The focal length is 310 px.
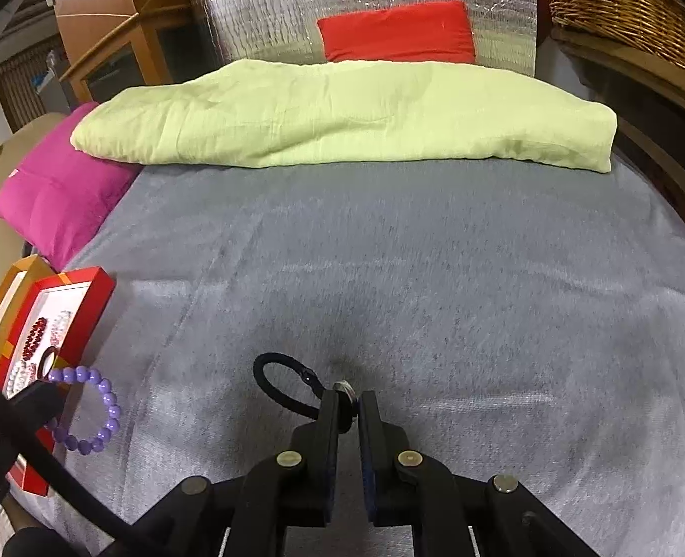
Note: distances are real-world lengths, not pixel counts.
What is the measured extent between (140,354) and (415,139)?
382 mm

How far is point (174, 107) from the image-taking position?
369 mm

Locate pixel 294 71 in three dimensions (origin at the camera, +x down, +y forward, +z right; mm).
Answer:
(-415, 508, -93)

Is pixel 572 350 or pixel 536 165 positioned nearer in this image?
pixel 572 350

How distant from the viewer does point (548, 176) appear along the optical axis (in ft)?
1.034

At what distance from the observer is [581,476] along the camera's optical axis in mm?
109

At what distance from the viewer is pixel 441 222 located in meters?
0.269

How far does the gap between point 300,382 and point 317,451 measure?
0.114m

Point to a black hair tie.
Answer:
(284, 381)

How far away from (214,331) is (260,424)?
0.090 metres

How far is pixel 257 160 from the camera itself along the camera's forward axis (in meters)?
0.400

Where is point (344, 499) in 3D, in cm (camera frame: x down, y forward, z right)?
(11.6, 13.3, 0.1)

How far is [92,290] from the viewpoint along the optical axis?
25.4 centimetres

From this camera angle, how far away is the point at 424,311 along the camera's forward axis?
0.206 meters

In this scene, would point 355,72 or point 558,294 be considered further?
point 355,72

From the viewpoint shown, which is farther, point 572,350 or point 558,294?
point 558,294

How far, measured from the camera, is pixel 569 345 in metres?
0.170

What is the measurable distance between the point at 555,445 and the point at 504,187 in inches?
10.55
